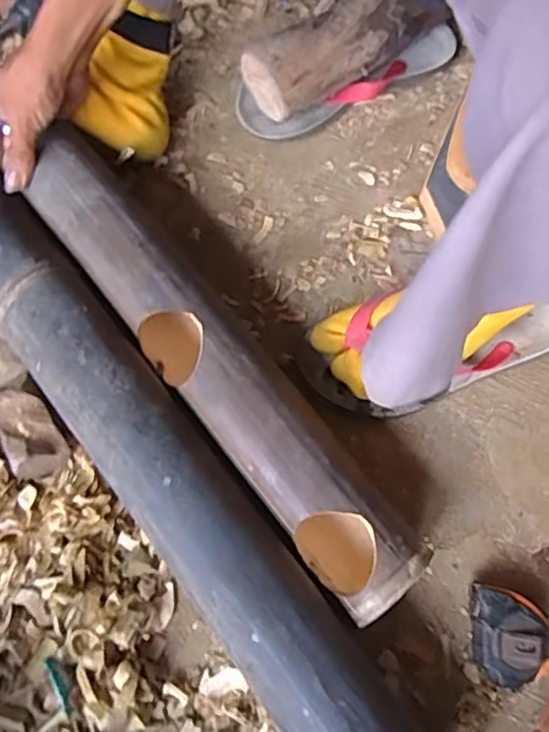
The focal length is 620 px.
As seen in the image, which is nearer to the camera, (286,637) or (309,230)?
(286,637)

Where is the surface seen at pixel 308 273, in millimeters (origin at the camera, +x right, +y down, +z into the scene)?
(31, -84, 575)

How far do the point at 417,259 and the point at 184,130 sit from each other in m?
0.26

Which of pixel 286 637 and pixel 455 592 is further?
pixel 455 592

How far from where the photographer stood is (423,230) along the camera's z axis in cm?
58.7

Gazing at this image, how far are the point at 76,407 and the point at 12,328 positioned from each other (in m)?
0.08

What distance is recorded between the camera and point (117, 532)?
0.50m

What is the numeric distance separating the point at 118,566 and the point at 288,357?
22.1cm

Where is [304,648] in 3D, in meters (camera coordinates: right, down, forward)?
(0.020, 0.187, 0.400)

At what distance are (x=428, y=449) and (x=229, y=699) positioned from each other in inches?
10.06

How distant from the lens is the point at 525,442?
527 millimetres

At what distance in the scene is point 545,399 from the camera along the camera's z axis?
53.9 centimetres

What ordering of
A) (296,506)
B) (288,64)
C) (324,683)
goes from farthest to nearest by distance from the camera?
(288,64) > (296,506) > (324,683)

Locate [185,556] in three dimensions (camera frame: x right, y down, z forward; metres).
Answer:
(-0.062, 0.133, 0.427)

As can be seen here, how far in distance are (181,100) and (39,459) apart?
1.229 feet

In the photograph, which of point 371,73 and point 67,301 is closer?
point 67,301

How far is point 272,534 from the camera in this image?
44.5 cm

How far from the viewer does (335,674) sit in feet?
1.30

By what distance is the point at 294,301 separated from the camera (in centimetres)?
56.7

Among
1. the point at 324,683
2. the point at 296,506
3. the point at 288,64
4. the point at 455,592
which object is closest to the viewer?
the point at 324,683

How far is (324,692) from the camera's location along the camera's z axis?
1.281 ft

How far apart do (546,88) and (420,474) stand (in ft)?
1.41

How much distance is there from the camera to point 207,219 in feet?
1.94
